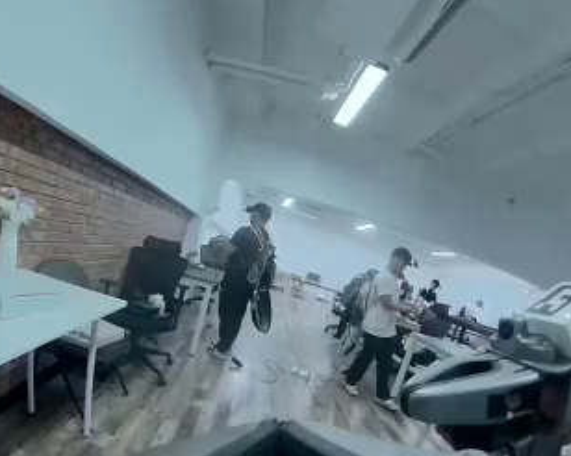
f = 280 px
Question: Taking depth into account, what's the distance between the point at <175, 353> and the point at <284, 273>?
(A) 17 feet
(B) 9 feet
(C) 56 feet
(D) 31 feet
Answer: B

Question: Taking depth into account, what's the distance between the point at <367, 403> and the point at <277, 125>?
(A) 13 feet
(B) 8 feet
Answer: A

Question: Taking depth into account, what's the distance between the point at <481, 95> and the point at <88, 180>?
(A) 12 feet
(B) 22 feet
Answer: A

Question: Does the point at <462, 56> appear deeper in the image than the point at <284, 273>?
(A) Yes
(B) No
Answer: B

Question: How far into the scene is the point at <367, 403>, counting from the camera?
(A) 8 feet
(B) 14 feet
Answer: A

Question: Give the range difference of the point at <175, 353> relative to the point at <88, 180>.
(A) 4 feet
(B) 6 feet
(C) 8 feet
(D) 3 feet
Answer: D

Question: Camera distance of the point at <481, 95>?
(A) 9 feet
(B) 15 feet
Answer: A

